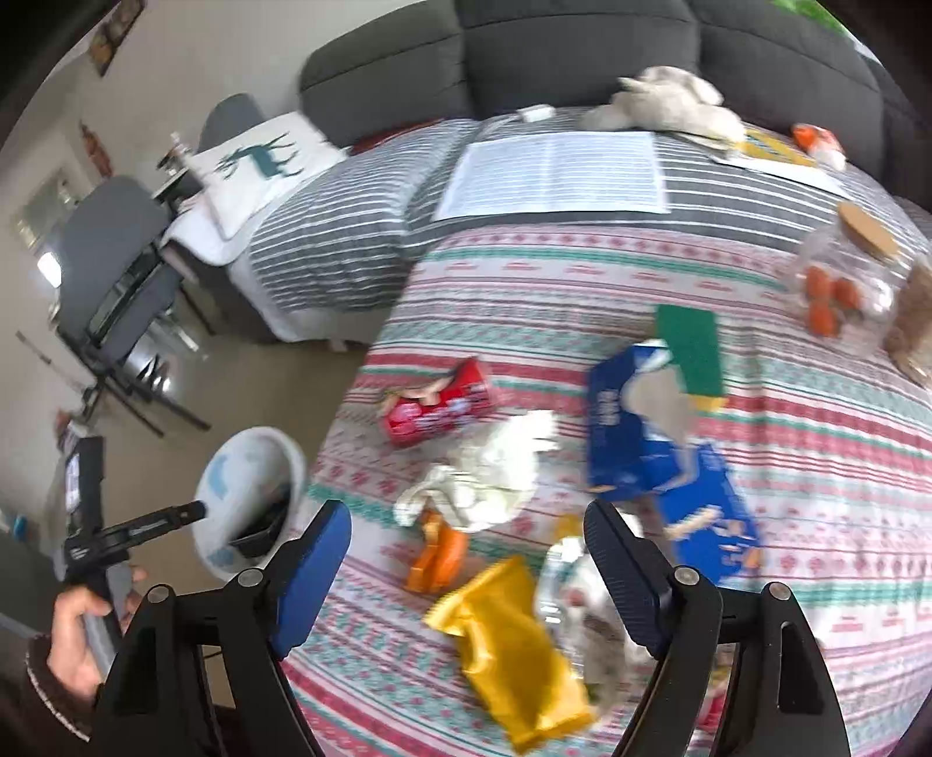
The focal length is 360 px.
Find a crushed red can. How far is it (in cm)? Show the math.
Position in the image: (419, 413)
Opposite edges: (383, 425), (492, 381)
Apparent size = √((492 - 383)² + (425 - 381)²) = 118 px
Actual size ≈ 8.4 cm
Depth = focal length × actual size / apparent size = 360 × 8.4 / 118 = 25.6 cm
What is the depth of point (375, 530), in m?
0.260
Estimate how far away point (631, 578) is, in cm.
7.6
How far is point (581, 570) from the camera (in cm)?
19.3
